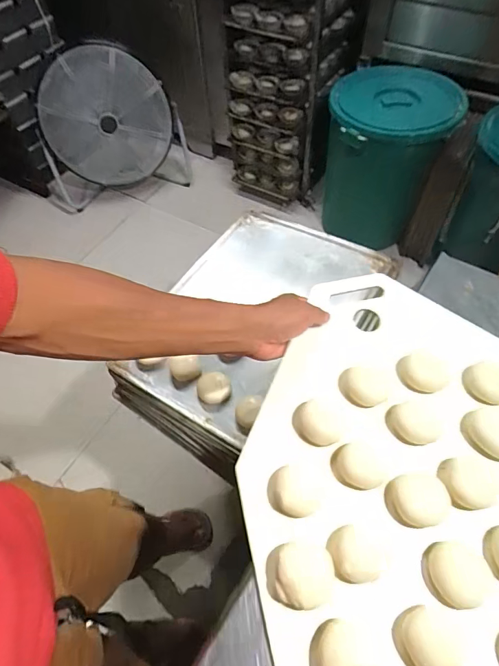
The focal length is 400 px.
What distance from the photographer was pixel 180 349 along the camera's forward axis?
1.301ft

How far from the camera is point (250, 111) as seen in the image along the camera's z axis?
164.6 centimetres

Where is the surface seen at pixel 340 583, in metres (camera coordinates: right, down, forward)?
(0.079, 0.218, 0.345)

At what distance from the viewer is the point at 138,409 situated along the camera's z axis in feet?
2.48

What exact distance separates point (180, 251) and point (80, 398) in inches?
43.25

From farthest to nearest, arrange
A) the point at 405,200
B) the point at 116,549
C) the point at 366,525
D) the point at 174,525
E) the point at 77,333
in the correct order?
1. the point at 405,200
2. the point at 174,525
3. the point at 116,549
4. the point at 366,525
5. the point at 77,333

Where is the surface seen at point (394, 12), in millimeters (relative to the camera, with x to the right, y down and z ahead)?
(574, -1271, 1566)

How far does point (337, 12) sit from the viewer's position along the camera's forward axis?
5.358 feet

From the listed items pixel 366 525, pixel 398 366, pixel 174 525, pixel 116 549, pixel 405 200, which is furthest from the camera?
pixel 405 200

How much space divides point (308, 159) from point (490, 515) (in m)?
1.61

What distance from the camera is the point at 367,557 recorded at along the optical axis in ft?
1.14

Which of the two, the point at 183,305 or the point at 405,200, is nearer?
the point at 183,305

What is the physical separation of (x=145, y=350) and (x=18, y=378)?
38.08 inches

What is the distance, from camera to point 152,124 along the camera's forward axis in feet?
5.61

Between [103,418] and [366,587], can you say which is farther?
[103,418]

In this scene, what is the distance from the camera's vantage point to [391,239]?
167.2 cm

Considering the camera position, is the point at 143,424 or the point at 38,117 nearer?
the point at 143,424

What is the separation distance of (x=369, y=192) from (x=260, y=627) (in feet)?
5.05

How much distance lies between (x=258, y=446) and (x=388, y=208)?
4.664 ft

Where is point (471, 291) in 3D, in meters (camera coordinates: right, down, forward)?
(0.304, -0.057, 0.542)

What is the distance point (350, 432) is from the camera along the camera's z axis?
421 millimetres

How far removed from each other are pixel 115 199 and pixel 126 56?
0.59 metres

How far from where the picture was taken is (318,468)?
1.317 feet
